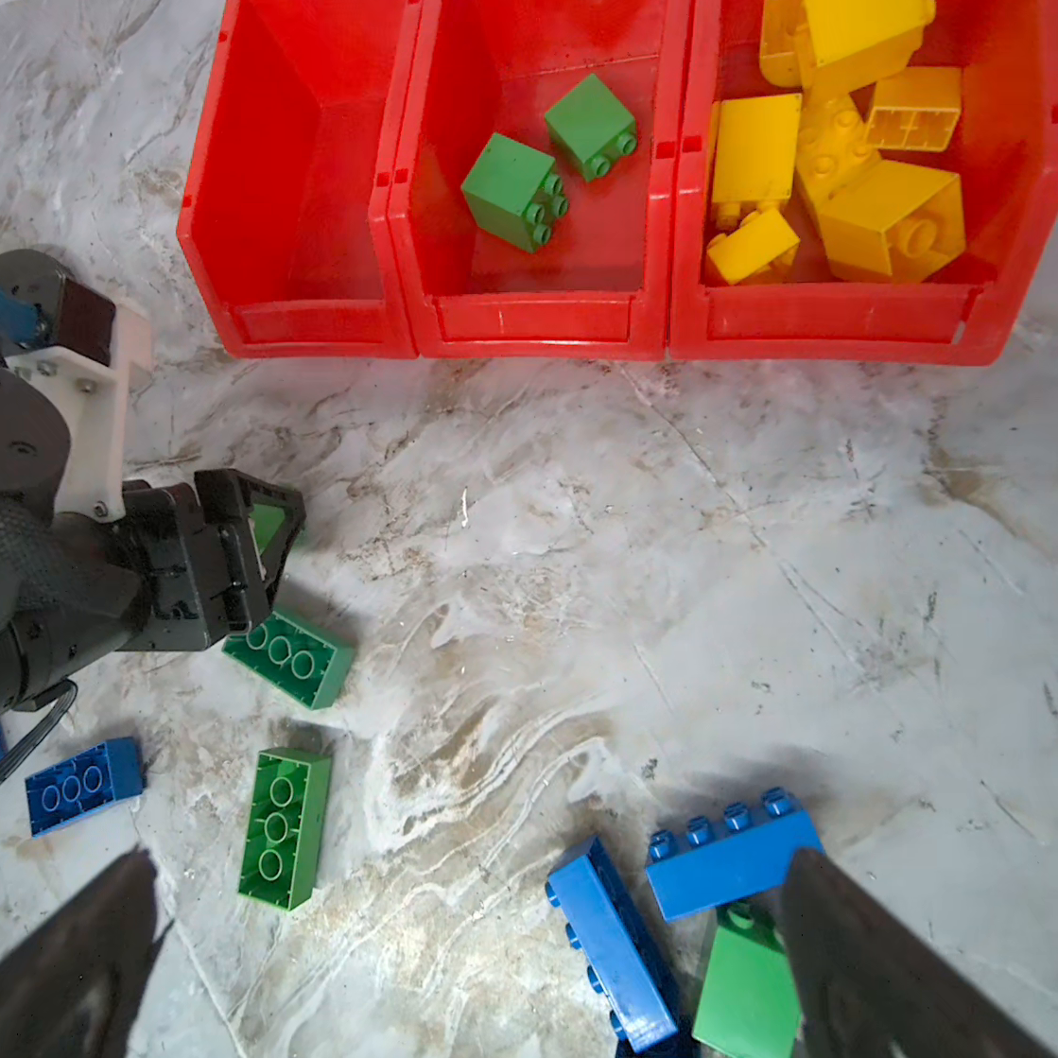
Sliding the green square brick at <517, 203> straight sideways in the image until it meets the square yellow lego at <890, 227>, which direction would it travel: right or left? right
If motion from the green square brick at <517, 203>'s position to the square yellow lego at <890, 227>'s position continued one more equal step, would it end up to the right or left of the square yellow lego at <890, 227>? right
